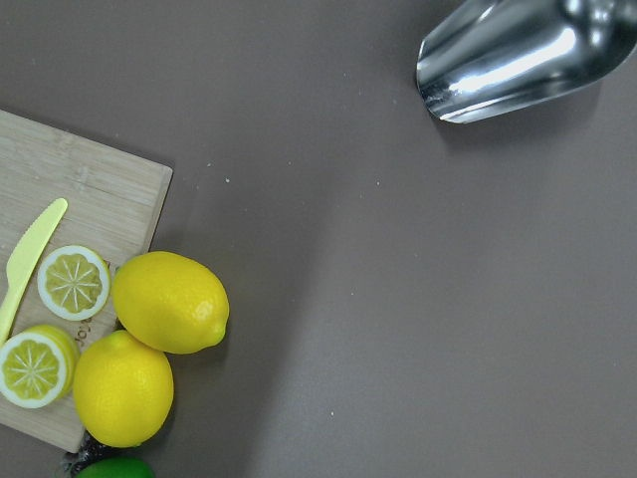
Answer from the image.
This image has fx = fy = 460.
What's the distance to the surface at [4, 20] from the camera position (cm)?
The camera is 38.4 cm from the surface at [4, 20].

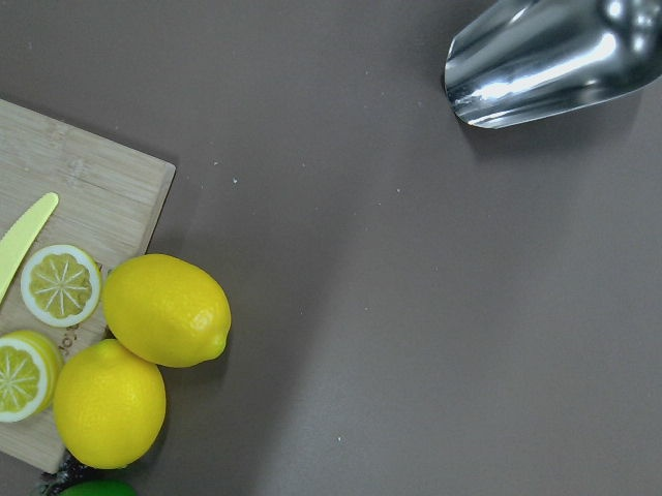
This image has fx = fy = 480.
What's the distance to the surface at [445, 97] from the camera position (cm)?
The camera is 34.2 cm from the surface at [445, 97].

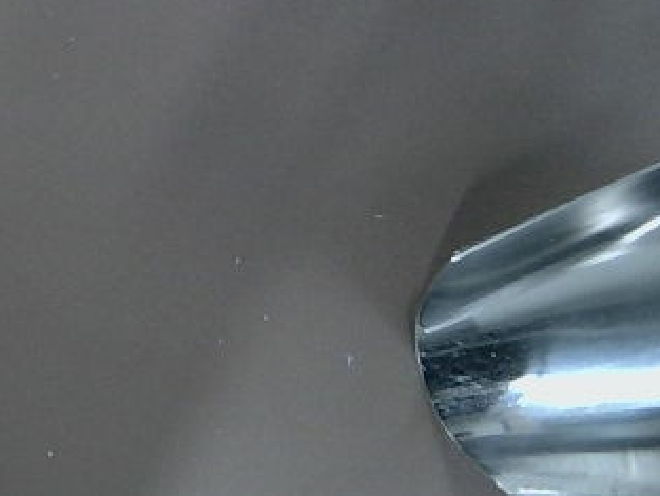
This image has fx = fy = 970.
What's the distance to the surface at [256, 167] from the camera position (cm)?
The camera is 29.4 cm from the surface at [256, 167].

